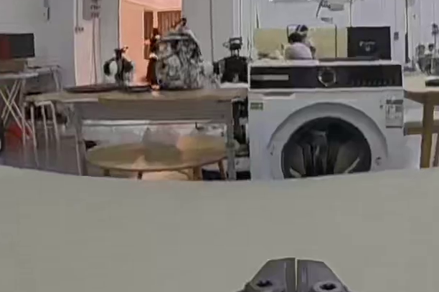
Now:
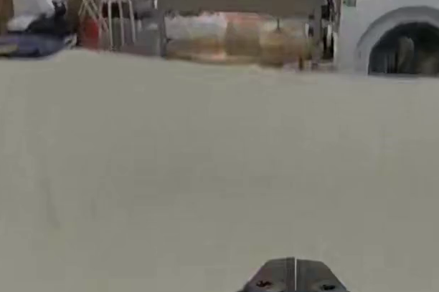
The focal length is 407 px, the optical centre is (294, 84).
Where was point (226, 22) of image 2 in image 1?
[144, 127]
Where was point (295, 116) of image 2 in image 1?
[197, 232]
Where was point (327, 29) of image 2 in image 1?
[244, 127]
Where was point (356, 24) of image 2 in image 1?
[265, 126]
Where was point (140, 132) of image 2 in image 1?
[51, 257]
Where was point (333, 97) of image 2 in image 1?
[236, 208]
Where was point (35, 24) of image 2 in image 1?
out of view
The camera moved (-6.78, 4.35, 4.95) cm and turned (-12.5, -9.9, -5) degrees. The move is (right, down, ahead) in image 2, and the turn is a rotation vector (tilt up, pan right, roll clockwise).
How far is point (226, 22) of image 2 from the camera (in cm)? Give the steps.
Same point in image 1: (144, 127)
Lens distortion: too large to triangulate
Depth ≈ 210.3 cm
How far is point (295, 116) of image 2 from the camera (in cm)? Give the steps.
Same point in image 1: (197, 232)
Lens distortion: too large to triangulate
Depth ≈ 71.8 cm
